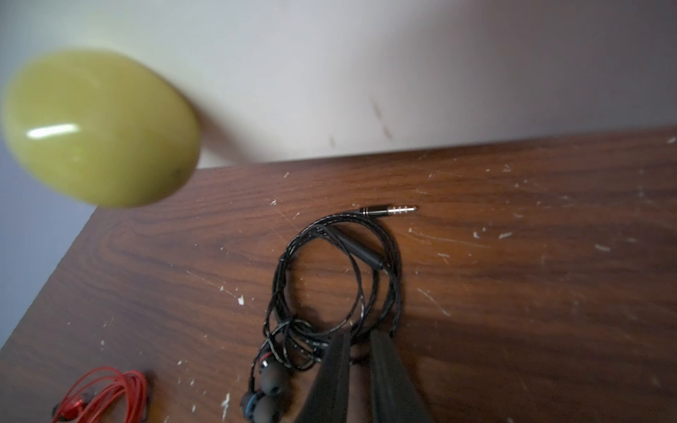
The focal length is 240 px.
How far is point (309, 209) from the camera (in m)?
0.165
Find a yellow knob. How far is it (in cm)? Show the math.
Position in the image: (102, 128)
Edge pixels: (74, 196), (126, 58)
Apparent span = √((126 - 74)² + (196 - 58)²) = 147 px
Actual span ≈ 3.2 cm
Depth = focal length · actual span / apparent span = 240 · 3.2 / 147 = 5.2 cm
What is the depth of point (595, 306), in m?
0.078
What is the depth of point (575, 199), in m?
0.095
